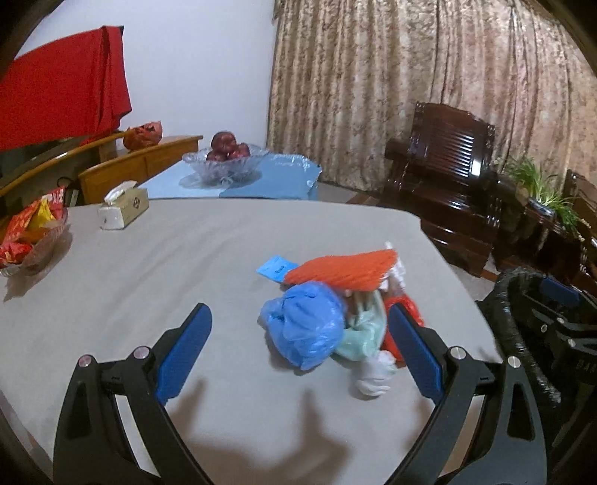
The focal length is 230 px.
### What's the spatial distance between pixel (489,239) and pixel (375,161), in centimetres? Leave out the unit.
131.9

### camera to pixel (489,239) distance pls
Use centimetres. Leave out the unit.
99.9

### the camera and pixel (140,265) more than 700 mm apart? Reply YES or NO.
NO

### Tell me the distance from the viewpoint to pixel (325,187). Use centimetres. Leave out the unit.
220.2

